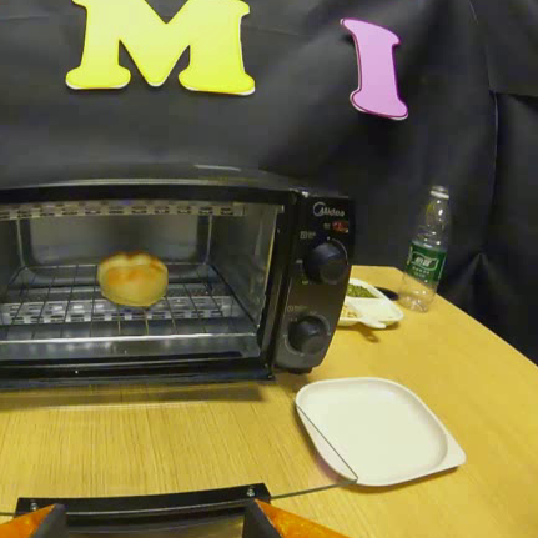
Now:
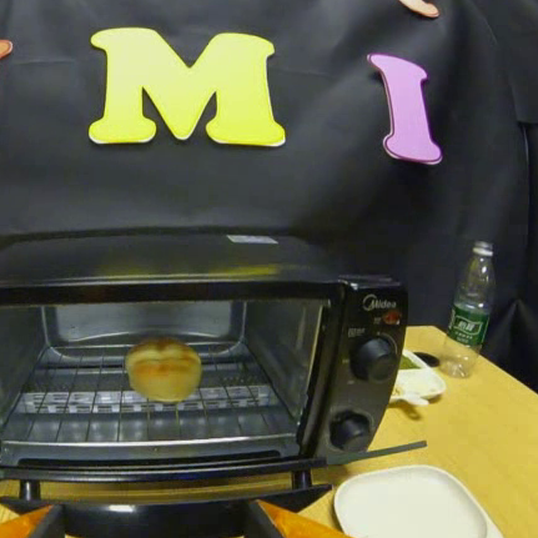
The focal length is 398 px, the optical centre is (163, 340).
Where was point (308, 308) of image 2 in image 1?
[265, 217]
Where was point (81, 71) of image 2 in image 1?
[62, 26]
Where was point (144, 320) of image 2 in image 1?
[114, 241]
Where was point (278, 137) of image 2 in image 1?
[248, 87]
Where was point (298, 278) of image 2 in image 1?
[255, 186]
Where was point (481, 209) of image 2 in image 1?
[446, 164]
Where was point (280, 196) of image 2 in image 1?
[247, 141]
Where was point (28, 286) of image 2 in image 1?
[10, 188]
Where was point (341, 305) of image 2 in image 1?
[293, 210]
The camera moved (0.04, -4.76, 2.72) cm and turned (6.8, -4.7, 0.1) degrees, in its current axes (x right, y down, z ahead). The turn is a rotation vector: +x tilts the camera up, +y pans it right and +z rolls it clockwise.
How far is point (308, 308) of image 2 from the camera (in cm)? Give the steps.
Match in image 1: (265, 217)
Lens distortion: too large to triangulate
Estimated depth ≈ 26.1 cm
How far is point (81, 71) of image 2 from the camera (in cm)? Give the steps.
Match in image 1: (62, 26)
Lens distortion: too large to triangulate
Estimated depth ≈ 49.4 cm
